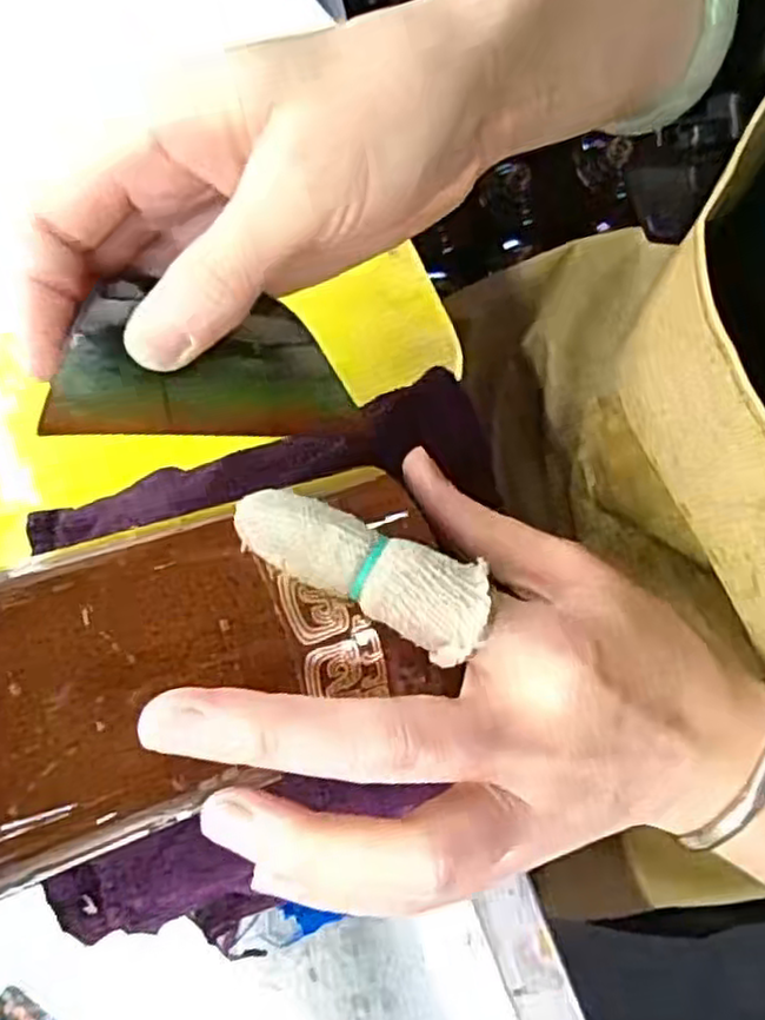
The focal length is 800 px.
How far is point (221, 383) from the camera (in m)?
0.221
